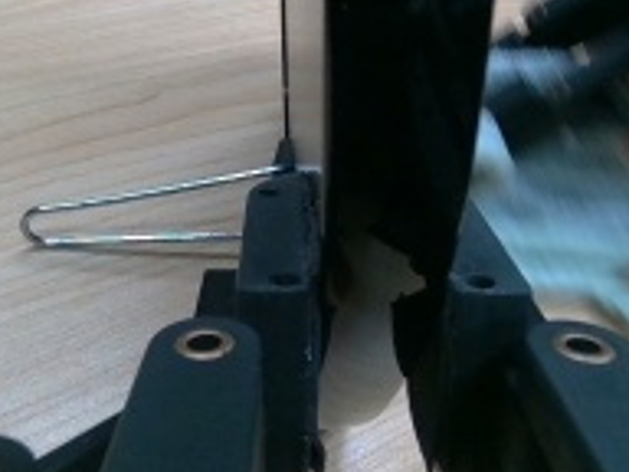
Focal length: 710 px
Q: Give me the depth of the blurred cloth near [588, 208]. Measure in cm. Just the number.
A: 21.5
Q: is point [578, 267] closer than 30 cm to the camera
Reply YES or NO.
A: YES
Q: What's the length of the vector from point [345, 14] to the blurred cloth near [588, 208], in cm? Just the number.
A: 17.2
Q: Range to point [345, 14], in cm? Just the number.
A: 6.3
